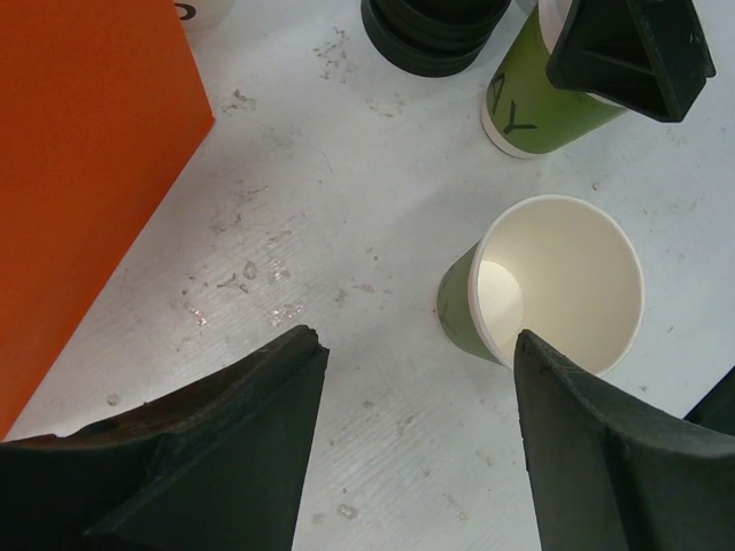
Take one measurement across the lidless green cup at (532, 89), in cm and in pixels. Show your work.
True size: about 6.3 cm
Endpoints: (507, 53), (569, 141)
Apparent size = sqrt((569 - 507)^2 + (141 - 53)^2) = 108 px
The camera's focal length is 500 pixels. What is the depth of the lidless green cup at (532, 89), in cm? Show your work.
Depth = focal length * true size / apparent size = 500 * 6.3 / 108 = 29.2 cm
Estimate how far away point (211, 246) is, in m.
0.292
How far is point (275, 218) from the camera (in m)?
0.303
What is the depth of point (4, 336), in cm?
21.1
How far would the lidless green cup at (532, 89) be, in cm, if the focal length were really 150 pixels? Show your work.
Depth = focal length * true size / apparent size = 150 * 6.3 / 108 = 8.8 cm
